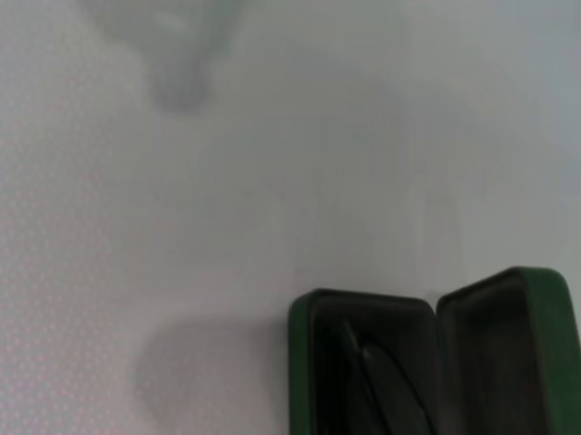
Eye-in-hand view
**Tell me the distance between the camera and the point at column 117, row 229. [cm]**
Somewhere near 16.4 cm.

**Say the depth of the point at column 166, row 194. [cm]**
The camera is 17.5 cm from the point at column 166, row 194.

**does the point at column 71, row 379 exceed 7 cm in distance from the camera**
yes

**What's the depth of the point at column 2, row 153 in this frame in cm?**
Depth: 15.3 cm.

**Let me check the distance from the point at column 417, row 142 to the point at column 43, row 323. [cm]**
About 16.6 cm.

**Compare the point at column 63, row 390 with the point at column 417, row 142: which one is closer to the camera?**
Looks like the point at column 63, row 390.

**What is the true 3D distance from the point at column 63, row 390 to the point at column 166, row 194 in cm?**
Looks like 6.4 cm.

